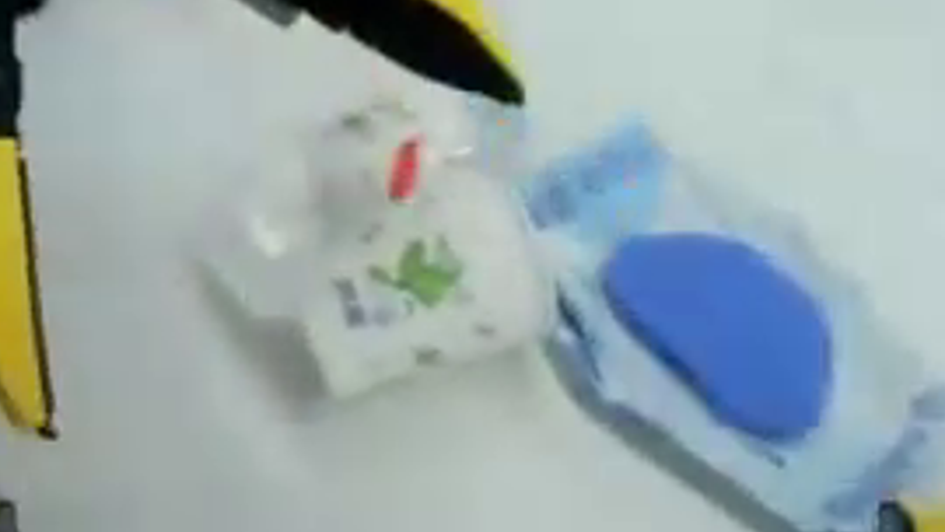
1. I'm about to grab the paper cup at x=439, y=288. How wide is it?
5.4 centimeters
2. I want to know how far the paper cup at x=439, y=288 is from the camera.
24.2 centimeters
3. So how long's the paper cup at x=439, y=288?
8.1 centimeters
